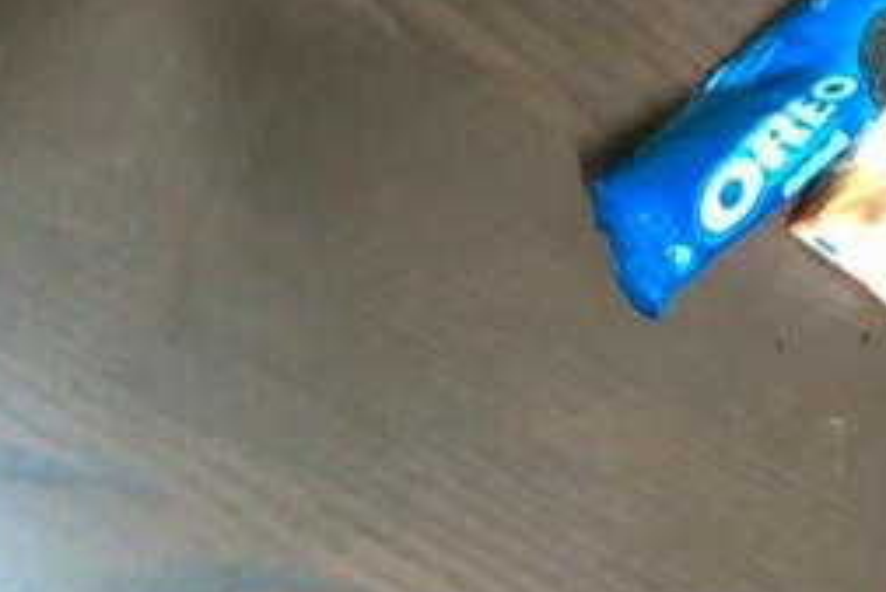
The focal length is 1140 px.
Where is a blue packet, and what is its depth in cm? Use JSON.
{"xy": [786, 106], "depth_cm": 41.1}
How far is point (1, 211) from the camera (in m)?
0.378
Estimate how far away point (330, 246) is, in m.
0.403
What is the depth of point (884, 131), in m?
0.430
